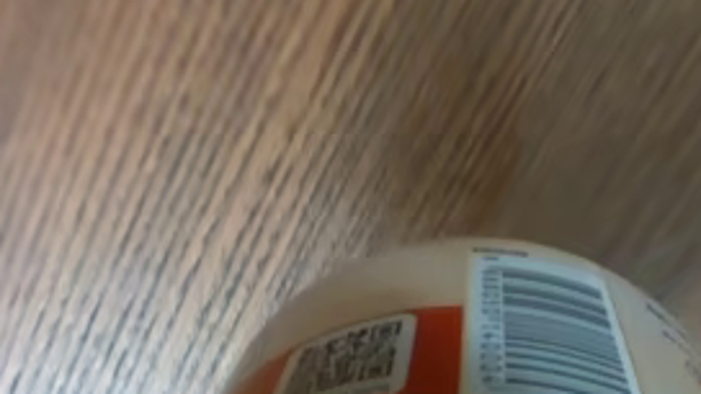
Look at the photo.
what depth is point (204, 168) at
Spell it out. one hundred sixty-seven millimetres
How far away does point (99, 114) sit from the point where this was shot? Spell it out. one hundred sixty-six millimetres
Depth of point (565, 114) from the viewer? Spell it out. one hundred fifty-six millimetres
